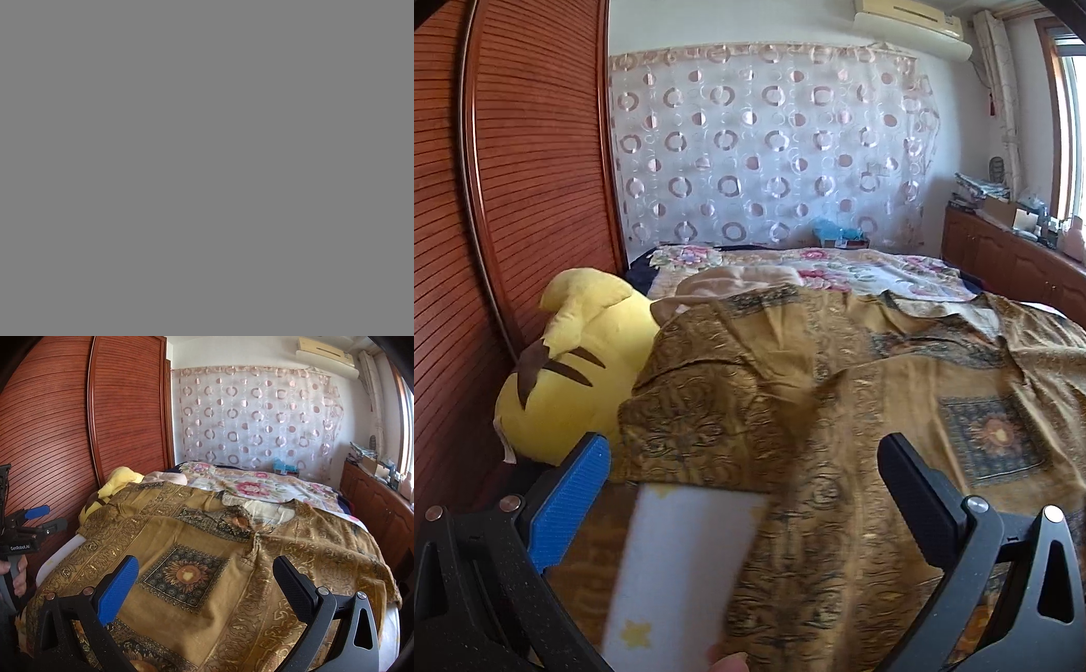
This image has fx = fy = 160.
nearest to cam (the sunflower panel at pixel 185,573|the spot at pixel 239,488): The sunflower panel at pixel 185,573
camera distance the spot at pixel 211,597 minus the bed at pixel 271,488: -88.1 centimetres
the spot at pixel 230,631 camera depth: 12.5 centimetres
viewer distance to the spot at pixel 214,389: 155.7 centimetres
